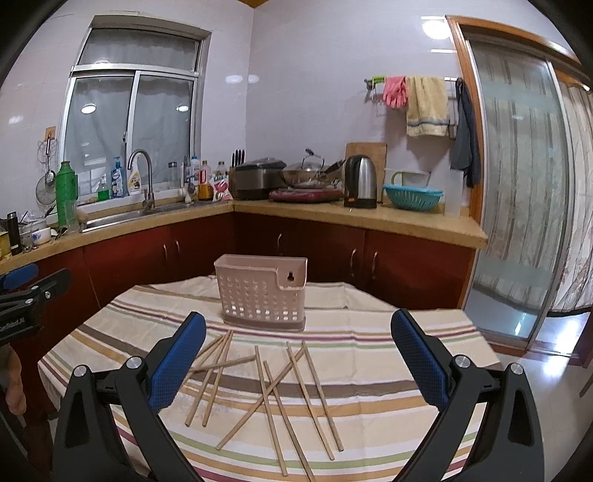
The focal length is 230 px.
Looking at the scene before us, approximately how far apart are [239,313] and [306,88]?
153.3 cm

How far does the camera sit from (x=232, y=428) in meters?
0.232

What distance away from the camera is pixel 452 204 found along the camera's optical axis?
0.815 metres

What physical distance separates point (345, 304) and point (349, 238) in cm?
28.2

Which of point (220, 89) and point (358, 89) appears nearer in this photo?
point (358, 89)

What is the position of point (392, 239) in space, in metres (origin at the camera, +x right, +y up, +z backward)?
(0.309, 0.034, -0.695)

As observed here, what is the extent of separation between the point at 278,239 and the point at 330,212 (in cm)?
29.5

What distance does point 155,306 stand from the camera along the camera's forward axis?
518 mm

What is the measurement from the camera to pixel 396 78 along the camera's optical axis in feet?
2.854

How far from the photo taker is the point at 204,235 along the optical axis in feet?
3.379

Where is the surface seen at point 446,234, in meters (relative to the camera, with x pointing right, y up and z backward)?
(0.441, 0.046, -0.570)

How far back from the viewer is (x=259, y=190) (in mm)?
1219

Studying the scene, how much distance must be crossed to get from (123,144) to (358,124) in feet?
5.099

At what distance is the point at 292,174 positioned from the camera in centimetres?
110.2

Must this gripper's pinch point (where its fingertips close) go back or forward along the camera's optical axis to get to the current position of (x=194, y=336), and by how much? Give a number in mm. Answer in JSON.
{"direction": "back", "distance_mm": 33}

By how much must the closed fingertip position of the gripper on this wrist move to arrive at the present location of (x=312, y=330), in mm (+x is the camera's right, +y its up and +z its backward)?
(31, -135, -332)

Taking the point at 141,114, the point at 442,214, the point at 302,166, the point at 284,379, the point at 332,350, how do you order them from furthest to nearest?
1. the point at 141,114
2. the point at 302,166
3. the point at 442,214
4. the point at 332,350
5. the point at 284,379

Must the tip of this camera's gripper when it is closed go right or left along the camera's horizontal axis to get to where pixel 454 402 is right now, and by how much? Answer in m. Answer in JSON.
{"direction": "right", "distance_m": 0.048}

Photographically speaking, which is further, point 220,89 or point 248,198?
point 220,89

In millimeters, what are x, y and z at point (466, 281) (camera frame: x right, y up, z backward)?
(536, -102, -574)

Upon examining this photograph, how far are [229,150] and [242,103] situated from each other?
1.540ft

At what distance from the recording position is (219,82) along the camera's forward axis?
4.581ft

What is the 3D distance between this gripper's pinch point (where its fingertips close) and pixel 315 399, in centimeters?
25.2

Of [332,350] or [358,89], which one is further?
[358,89]

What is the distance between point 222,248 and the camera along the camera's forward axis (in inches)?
44.45

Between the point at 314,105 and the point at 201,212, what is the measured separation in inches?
40.57

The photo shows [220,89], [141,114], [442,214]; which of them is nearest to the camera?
[442,214]
